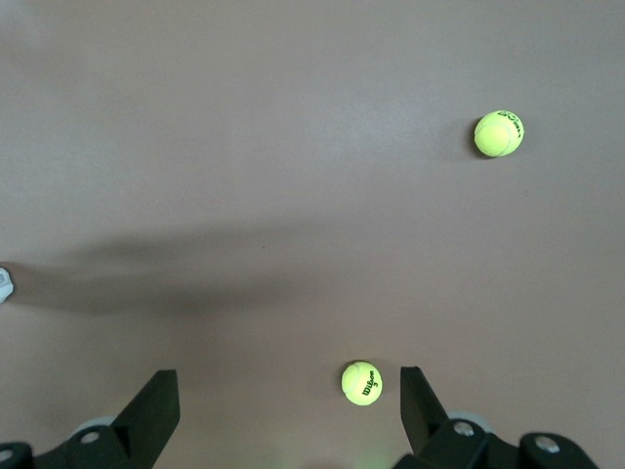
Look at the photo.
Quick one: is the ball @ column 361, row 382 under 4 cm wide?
no
